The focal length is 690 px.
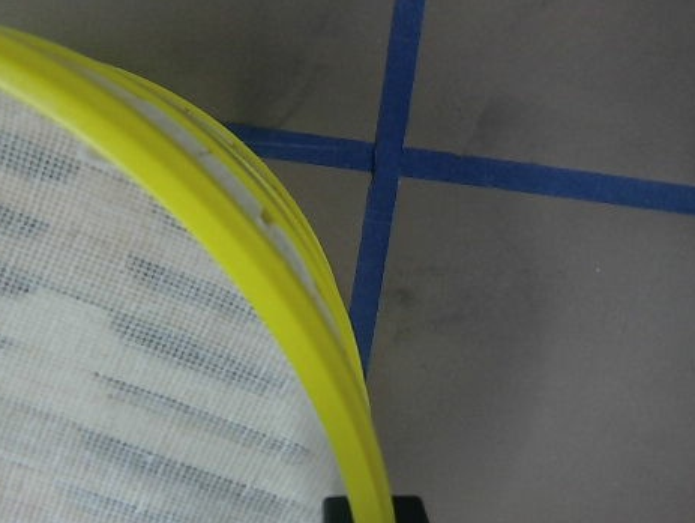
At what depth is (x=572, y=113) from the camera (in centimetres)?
24.0

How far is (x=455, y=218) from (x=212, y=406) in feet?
0.41

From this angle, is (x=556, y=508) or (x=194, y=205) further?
(x=556, y=508)

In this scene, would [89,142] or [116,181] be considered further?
[116,181]

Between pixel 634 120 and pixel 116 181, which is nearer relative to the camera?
pixel 116 181

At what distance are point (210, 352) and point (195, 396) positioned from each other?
11 millimetres

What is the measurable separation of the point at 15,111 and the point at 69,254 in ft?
0.10

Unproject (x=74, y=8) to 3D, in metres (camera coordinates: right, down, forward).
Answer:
(-0.088, -0.081, 0.222)

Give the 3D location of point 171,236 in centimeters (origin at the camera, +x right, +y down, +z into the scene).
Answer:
(-3.6, -0.5, 14.0)

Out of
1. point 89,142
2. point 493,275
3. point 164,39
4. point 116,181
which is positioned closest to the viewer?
point 89,142

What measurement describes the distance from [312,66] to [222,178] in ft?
0.38

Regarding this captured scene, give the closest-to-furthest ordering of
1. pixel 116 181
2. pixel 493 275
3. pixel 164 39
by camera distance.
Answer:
pixel 116 181, pixel 164 39, pixel 493 275

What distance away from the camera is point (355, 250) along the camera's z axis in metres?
0.24

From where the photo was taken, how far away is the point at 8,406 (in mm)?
147

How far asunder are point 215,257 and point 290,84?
5.13 inches

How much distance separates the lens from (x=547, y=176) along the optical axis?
24.3 cm

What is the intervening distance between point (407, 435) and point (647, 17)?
0.545ft

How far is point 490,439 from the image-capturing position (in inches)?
10.21

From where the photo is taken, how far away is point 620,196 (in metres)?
0.25

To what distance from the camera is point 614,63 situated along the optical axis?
0.780 feet

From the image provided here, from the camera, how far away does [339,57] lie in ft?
0.76

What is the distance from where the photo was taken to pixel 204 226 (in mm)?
114

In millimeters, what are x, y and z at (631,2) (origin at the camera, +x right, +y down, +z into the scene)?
(94, -86, 235)
